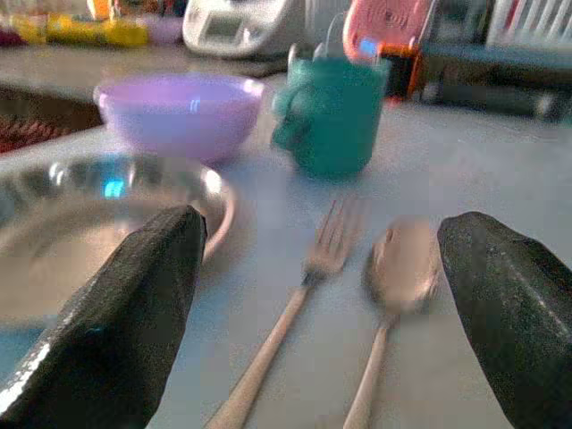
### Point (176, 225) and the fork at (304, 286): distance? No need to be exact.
About 12 cm

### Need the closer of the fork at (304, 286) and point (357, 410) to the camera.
Point (357, 410)

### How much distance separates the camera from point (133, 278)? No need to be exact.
About 6 cm

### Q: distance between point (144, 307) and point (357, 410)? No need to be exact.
About 11 cm

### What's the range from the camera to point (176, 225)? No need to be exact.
About 8 cm

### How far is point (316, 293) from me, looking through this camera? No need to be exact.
About 19 cm

